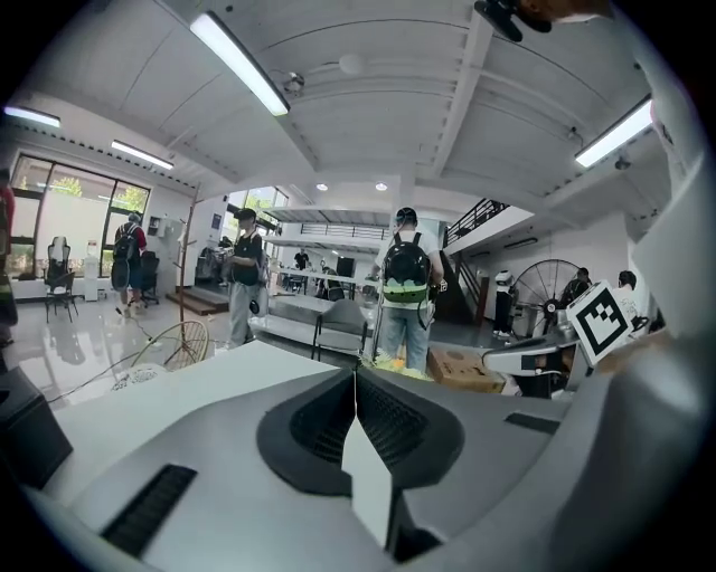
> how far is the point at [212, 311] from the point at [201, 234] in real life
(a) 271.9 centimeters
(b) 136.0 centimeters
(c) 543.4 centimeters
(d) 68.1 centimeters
a
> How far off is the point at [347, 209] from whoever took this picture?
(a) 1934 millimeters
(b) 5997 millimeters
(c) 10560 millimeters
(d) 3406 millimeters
a
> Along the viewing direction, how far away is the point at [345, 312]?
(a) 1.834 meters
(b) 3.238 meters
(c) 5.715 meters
a
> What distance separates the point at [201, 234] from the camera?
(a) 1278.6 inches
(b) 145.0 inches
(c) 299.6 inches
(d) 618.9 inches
b
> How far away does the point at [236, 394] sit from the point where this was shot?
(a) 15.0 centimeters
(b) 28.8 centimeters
b
